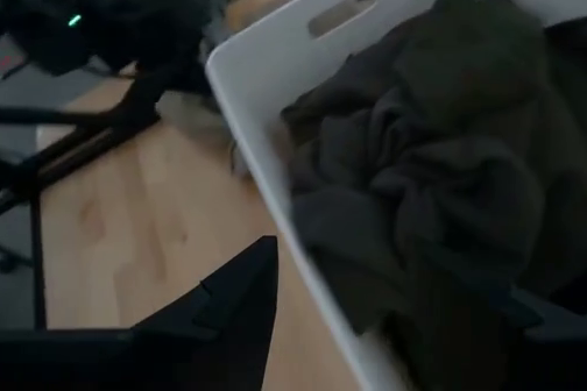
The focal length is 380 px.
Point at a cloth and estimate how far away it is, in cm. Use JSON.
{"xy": [459, 169], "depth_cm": 25.7}
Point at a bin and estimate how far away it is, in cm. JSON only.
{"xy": [273, 61], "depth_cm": 38.4}
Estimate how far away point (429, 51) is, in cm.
31.1
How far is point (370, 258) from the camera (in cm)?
24.3
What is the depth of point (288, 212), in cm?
27.6
